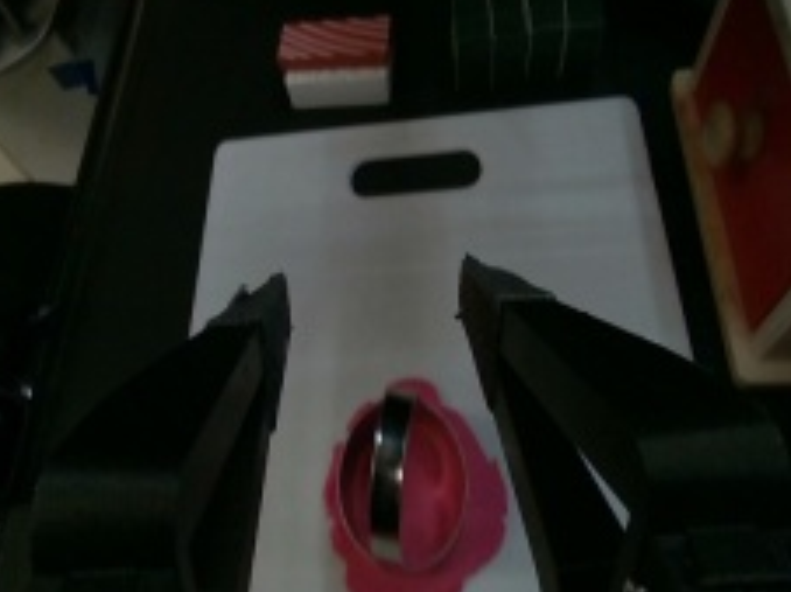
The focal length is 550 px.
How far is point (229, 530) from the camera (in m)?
0.106
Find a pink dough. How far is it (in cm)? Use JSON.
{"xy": [425, 583], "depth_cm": 24.9}
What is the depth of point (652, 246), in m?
0.291
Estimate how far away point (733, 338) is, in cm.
25.2
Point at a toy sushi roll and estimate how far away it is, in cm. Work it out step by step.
Position in the image: (530, 22)
Edges: (453, 33), (603, 33)
Span in pixels = 603 − 453 = 150 px
Real span ≈ 8.9 cm
Distance from the camera = focal length × real span / span in pixels = 550 × 8.9 / 150 = 32.6 cm
